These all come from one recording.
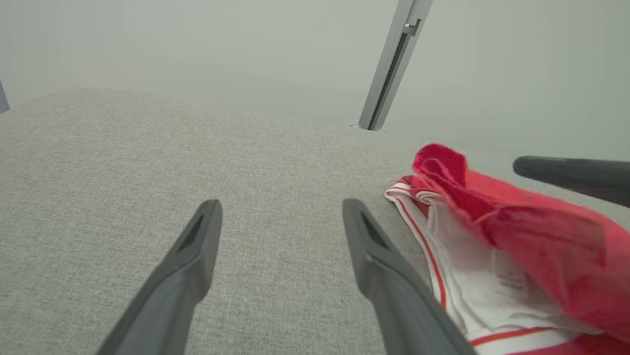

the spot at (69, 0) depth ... 62.2 centimetres
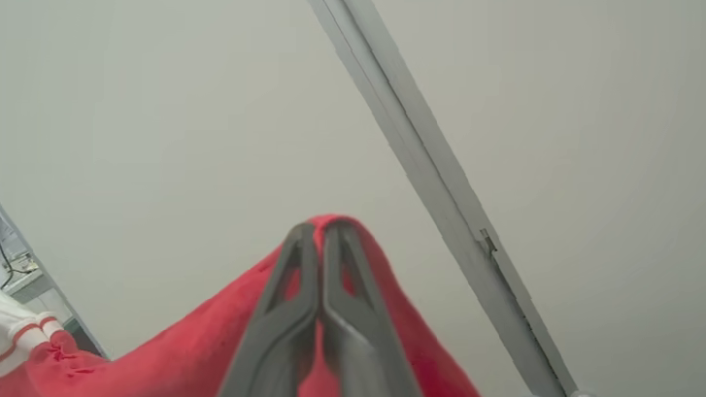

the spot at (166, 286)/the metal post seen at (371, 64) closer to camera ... The metal post seen at (371, 64)
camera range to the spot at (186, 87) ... 73.0 centimetres
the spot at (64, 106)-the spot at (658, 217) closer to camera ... The spot at (658, 217)
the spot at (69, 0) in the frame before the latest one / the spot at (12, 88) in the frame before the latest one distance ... 31.9 centimetres
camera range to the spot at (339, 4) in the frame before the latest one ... 66.6 centimetres
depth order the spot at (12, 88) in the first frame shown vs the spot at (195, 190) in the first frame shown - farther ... The spot at (12, 88) in the first frame shown
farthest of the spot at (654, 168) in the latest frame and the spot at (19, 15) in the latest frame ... The spot at (19, 15) in the latest frame
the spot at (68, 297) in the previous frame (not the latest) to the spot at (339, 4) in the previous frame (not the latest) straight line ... 69.9 centimetres
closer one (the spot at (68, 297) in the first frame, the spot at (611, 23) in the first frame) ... The spot at (68, 297) in the first frame
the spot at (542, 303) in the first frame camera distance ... 20.7 centimetres
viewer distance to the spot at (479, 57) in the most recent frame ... 54.2 centimetres
